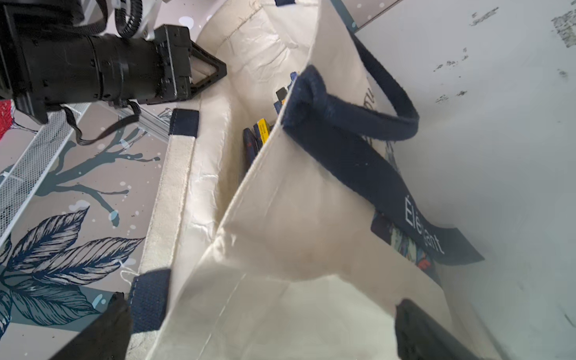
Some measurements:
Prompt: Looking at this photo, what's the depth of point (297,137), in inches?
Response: 5.0 in

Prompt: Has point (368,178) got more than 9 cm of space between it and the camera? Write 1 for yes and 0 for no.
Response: 1

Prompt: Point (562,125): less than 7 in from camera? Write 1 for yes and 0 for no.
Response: 0

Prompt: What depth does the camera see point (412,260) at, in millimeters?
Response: 207 mm

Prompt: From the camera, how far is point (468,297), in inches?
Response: 10.4 in

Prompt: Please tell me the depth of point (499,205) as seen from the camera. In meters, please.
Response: 0.277 m

